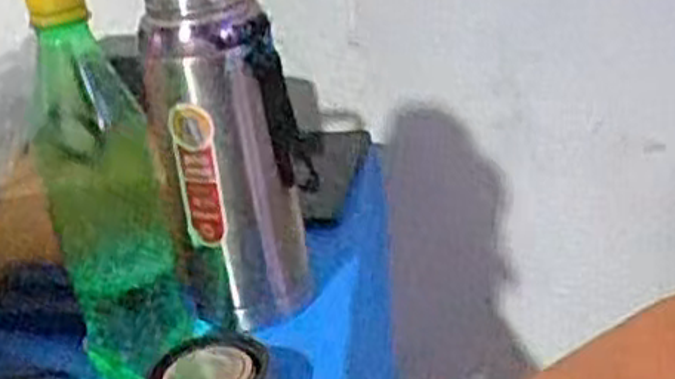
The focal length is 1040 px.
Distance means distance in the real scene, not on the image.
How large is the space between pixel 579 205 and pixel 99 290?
0.636 meters

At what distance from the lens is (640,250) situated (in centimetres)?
115.1

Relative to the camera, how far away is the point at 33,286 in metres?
0.695

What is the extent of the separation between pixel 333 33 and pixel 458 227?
27.0 cm

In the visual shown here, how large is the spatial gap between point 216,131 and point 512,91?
15.75 inches

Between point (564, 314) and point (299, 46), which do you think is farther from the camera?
point (564, 314)

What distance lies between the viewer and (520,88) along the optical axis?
927mm

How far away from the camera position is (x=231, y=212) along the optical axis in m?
0.627

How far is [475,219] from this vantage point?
1081 mm

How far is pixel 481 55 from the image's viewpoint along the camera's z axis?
0.870 meters

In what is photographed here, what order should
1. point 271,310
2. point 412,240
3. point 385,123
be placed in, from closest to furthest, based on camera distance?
point 271,310
point 385,123
point 412,240

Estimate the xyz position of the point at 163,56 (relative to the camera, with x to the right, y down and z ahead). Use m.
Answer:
(-0.100, -0.076, 0.597)

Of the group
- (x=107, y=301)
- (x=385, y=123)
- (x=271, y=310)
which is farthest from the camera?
(x=385, y=123)

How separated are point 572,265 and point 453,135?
0.264 metres

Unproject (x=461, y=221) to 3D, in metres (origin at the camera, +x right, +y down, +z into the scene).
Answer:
(0.129, 0.033, 1.076)

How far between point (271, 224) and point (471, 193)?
439 millimetres

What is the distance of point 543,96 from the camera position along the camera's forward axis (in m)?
0.953

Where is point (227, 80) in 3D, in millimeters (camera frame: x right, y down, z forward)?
(-64, -63, 600)

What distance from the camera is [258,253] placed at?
639 millimetres

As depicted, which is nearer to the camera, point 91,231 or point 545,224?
point 91,231

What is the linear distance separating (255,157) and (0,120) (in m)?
0.203

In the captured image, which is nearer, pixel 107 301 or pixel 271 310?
pixel 107 301

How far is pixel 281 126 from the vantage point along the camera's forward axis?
2.053 ft
